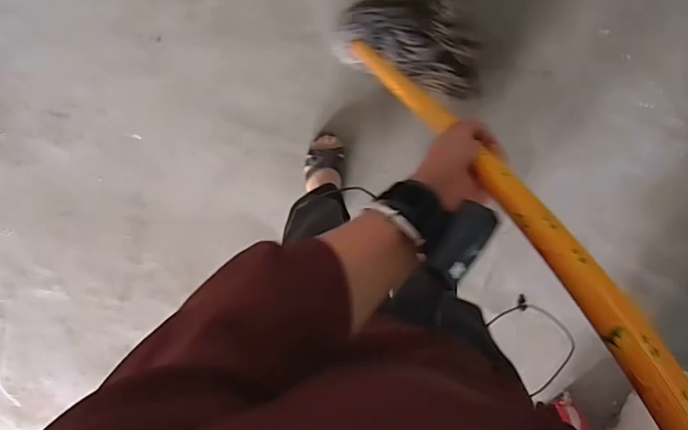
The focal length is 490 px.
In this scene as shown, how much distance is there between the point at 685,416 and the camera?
0.182m

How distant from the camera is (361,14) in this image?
3.427 feet

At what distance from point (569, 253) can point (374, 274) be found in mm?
142

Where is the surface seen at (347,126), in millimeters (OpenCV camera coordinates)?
(10, -231, 1262)

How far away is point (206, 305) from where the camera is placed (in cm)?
32.1

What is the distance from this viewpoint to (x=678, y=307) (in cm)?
137.6

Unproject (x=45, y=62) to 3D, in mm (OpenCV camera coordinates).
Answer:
(-797, -444, 1113)

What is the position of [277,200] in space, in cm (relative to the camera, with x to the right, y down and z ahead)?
(-16.7, -3.8, 124.1)

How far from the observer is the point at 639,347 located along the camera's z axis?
22.5 cm

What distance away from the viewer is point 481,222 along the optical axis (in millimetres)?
376

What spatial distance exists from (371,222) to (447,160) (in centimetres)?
10.2

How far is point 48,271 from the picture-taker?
4.157ft

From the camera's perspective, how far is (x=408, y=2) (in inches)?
41.21

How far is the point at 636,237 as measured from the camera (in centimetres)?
126.0
